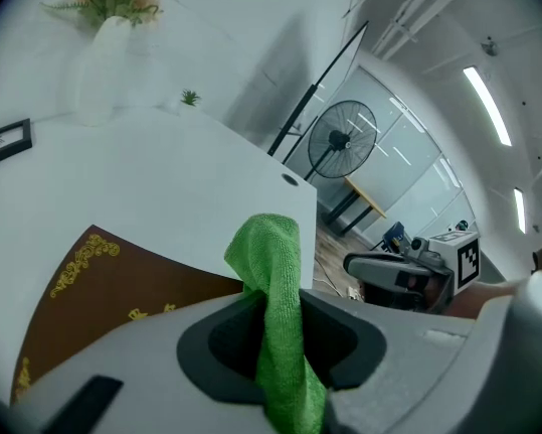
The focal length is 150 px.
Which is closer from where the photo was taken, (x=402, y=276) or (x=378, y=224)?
(x=402, y=276)

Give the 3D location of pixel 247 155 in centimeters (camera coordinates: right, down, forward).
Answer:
(-7.3, -19.1, 45.2)

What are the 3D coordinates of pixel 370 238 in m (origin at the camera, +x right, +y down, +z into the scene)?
(2.117, 0.463, 2.856)

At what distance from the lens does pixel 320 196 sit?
111.79 inches

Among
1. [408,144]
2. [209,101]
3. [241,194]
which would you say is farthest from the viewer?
[408,144]

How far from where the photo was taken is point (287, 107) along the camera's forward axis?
4.618 feet

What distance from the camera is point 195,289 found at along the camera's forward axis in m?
0.09

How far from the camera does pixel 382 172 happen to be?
232.5 centimetres

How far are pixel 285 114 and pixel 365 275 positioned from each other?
1829 mm

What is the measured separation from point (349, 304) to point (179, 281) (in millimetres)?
107

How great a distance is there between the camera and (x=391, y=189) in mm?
2389

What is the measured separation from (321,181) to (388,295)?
279.4cm

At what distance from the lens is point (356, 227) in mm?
2826

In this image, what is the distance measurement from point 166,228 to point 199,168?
6.14 inches

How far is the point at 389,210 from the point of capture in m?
2.53

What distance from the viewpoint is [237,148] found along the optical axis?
45.1cm

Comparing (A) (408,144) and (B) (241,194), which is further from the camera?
(A) (408,144)
